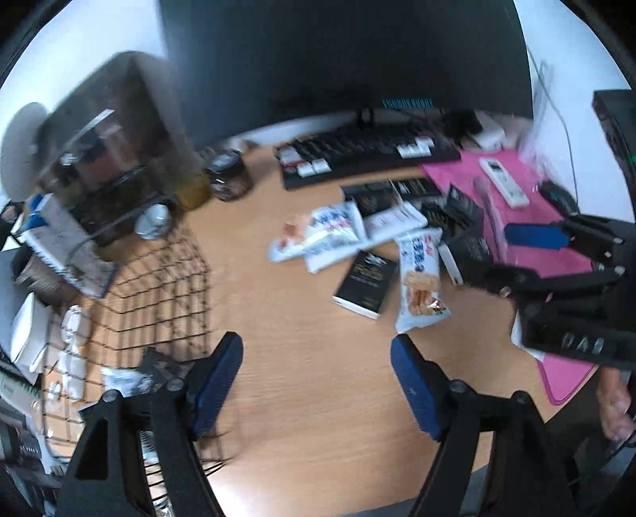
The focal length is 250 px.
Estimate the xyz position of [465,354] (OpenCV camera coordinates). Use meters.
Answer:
(0.151, 0.085, 0.202)

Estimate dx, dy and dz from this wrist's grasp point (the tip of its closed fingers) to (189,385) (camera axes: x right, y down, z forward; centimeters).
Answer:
(-4.4, 0.6, -5.9)

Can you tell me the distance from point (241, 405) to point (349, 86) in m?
0.364

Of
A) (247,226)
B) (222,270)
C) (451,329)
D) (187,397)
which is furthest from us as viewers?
(247,226)

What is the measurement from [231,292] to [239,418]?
0.144 meters

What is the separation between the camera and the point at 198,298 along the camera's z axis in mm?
277

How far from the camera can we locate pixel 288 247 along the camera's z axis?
0.276 metres

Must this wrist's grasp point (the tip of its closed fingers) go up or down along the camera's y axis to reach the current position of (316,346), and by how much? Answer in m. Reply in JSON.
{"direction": "down", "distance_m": 0.041}

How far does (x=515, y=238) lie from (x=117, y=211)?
1.830 ft

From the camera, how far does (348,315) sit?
0.801 feet

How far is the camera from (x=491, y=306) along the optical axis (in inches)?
8.73

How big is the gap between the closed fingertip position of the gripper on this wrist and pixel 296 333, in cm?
11.6

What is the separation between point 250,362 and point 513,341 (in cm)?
27.9

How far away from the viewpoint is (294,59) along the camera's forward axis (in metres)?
0.195

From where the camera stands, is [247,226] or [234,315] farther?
[247,226]

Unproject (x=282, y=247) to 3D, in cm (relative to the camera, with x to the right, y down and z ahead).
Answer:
(-3.9, -2.5, 28.1)

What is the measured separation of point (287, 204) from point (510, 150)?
0.508 meters

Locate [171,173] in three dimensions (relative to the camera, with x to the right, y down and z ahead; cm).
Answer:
(-22.0, -14.6, 30.6)

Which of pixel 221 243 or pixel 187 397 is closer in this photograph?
pixel 187 397

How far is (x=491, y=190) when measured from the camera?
30.8 cm

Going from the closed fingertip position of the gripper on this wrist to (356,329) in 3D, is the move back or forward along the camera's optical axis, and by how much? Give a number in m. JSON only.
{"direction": "forward", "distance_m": 0.105}

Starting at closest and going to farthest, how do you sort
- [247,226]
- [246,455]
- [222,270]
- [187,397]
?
[187,397] → [246,455] → [222,270] → [247,226]

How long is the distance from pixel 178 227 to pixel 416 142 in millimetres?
421

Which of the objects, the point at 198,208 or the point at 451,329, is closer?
the point at 451,329

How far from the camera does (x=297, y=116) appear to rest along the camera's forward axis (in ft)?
0.811

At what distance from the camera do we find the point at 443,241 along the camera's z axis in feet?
0.805

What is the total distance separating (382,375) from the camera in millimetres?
208
